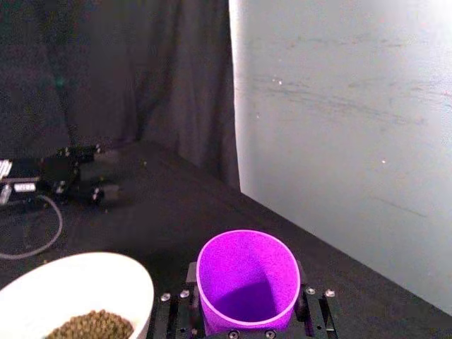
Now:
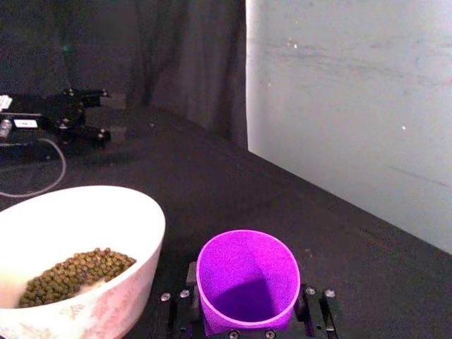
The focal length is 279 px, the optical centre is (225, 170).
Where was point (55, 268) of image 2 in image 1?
[53, 335]
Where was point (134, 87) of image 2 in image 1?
[127, 124]
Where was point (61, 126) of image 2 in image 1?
[58, 189]
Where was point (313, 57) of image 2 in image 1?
[297, 93]
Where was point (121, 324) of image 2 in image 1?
out of view
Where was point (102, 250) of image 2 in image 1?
[97, 312]
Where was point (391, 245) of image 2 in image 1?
[369, 290]
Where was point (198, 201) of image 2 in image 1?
[189, 249]
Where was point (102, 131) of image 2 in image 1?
[96, 191]
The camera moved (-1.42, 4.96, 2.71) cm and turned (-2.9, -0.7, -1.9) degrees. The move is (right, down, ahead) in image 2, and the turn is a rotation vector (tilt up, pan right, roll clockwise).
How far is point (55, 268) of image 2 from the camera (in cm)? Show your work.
In image 1: (53, 335)
Lens distortion: small
Without the rotation = (53, 335) rotated by (2.9, 0.7, 1.9) degrees = (57, 310)
Disparity in y = 310 - 268 = 42 px
Pixels from centre = 310 - 170 = 140 px
Depth = (focal length · move down - pixels from centre · move ahead) / disparity = (279 · 4.96 - 140 · 2.71) / 42 = (1383.84 - 379.4) / 42 = 1004.44 / 42 = 23.9 cm
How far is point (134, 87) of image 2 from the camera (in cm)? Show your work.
In image 1: (127, 124)
Lens distortion: small
Without the rotation = (127, 124) rotated by (2.9, 0.7, 1.9) degrees = (132, 106)
Disparity in y = 106 - 87 = 19 px
Pixels from centre = 106 - 170 = -64 px
Depth = (focal length · move down - pixels from centre · move ahead) / disparity = (279 · 4.96 - (-64) · 2.71) / 19 = (1383.84 - (-173.44)) / 19 = 1557.28 / 19 = 82.0 cm
